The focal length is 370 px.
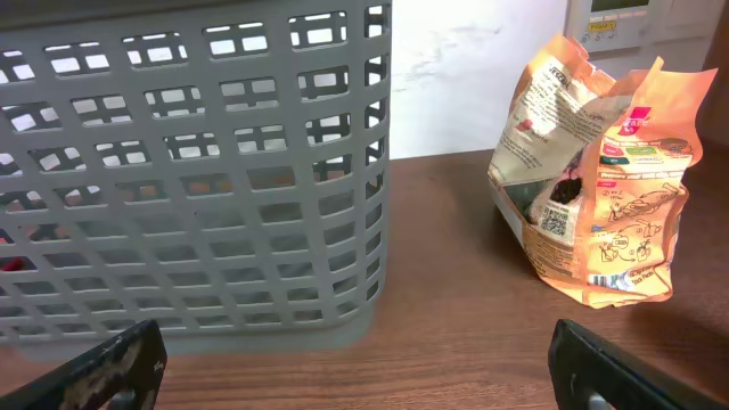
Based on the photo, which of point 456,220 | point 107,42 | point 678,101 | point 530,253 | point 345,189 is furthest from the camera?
point 456,220

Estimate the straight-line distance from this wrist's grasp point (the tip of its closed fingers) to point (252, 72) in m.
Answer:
0.127

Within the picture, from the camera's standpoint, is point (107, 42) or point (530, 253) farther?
point (530, 253)

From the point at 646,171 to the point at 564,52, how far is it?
15.7 centimetres

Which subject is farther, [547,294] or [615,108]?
[547,294]

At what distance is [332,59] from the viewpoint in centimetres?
16.9

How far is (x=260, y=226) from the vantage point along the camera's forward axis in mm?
216

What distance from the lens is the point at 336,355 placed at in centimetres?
29.3

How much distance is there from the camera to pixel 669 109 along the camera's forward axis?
0.252 metres

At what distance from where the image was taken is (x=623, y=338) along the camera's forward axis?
0.280 m

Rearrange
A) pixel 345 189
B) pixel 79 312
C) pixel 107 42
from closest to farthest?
pixel 107 42
pixel 345 189
pixel 79 312

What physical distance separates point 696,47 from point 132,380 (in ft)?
2.508

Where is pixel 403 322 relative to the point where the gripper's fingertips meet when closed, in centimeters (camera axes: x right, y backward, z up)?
(3.7, -22.1, -6.7)

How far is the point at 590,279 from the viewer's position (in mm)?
302

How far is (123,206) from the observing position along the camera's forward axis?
0.209 metres

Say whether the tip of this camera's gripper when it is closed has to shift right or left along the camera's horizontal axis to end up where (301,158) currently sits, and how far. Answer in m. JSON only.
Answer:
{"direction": "left", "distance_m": 0.031}

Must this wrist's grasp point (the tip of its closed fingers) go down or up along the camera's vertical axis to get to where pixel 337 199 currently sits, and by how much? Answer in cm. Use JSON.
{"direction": "up", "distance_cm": 3.7}

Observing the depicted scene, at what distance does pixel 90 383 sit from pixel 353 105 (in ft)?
0.502

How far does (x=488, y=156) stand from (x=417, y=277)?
31.4 centimetres

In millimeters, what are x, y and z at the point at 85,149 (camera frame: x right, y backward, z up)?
(-140, -186, 27)

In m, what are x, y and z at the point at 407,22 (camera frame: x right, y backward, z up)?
(0.065, -0.518, 0.255)

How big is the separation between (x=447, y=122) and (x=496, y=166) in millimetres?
217

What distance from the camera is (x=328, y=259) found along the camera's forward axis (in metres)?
0.235

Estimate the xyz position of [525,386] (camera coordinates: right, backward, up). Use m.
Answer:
(0.115, -0.255, -0.127)

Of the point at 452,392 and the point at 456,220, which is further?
the point at 456,220

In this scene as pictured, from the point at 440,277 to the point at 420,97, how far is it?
319 mm

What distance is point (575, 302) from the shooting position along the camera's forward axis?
31.6 centimetres
